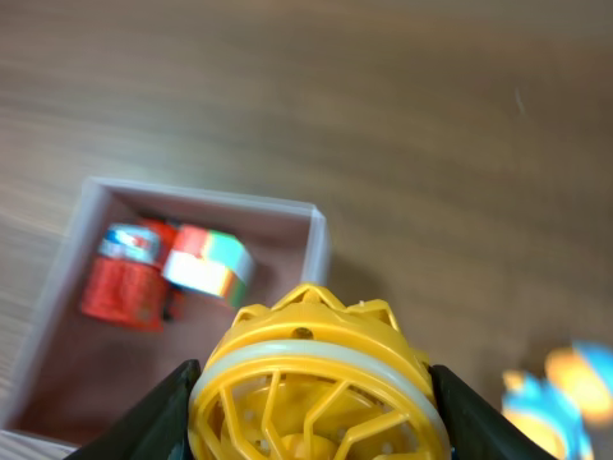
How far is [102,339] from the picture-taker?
14.92 inches

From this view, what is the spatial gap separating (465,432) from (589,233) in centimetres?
38.2

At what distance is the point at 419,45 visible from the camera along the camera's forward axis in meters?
0.46

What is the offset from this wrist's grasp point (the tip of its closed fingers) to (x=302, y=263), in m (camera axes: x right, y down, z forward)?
(-0.007, -0.003, 0.290)

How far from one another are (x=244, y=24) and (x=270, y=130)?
156 mm

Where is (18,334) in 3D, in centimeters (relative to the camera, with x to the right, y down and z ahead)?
(-26.6, 9.6, 39.1)

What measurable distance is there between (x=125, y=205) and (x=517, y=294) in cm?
35.5

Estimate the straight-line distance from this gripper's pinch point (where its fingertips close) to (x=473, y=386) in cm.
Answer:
29.0

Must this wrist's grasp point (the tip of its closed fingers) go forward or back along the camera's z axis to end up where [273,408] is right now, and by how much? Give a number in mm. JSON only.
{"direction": "back", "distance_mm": 18}

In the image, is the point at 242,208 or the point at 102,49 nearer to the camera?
the point at 242,208

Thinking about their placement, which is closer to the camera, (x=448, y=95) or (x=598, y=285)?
(x=598, y=285)

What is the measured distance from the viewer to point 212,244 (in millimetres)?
348

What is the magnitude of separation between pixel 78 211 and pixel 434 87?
15.49 inches

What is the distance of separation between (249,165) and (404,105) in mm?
175

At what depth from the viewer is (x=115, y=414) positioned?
357 millimetres

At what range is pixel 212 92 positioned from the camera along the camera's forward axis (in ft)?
1.52

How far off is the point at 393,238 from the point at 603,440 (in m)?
0.23

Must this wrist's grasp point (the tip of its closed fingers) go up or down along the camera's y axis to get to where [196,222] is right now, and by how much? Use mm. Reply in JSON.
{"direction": "up", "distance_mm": 41}

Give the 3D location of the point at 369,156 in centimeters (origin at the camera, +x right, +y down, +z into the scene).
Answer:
(6.4, -7.4, 41.8)

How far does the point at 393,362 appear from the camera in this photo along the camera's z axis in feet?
0.25

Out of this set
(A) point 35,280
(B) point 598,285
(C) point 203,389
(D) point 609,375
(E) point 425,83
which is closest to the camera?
(C) point 203,389

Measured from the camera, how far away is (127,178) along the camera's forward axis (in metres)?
0.44

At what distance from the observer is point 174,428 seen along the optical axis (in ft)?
0.24

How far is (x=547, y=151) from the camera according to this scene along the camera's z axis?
0.40 metres

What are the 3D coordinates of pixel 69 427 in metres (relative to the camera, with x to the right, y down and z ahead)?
(-0.199, 0.166, 0.354)

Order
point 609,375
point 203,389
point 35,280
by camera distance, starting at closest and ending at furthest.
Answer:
point 203,389 < point 609,375 < point 35,280

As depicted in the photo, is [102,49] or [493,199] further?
[102,49]
